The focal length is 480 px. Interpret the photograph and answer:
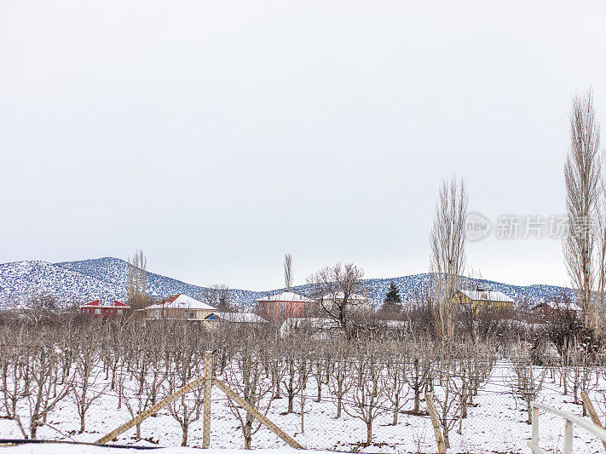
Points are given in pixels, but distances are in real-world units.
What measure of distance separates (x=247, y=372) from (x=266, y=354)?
1789 mm

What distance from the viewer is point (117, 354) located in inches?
561

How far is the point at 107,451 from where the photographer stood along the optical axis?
16.7 ft

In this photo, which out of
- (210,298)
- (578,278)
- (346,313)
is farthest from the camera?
(210,298)

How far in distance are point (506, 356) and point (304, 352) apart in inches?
413

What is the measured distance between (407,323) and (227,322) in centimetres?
1064

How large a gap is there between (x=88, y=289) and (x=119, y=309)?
14.1m

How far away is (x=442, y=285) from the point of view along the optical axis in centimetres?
2065

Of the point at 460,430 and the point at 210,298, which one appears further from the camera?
the point at 210,298

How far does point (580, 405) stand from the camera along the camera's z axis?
12.6m

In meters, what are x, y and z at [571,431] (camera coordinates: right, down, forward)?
(2.22, 1.70, 3.97)

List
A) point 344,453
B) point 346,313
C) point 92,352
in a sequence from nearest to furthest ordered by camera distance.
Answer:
point 344,453 → point 92,352 → point 346,313

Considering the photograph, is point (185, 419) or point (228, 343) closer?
point (185, 419)

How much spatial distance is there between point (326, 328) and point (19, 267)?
53.6m

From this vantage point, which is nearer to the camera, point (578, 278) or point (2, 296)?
point (578, 278)

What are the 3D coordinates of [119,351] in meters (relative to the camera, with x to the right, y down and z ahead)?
(-6.37, 4.34, 16.99)

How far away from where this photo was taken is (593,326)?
633 inches

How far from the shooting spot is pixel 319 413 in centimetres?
1273

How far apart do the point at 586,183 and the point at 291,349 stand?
11821 millimetres

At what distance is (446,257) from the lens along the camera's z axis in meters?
21.0

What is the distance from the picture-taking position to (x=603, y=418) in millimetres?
11910

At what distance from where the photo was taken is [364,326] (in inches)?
978

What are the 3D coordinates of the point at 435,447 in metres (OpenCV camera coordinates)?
(2.73, 4.54, 9.90)
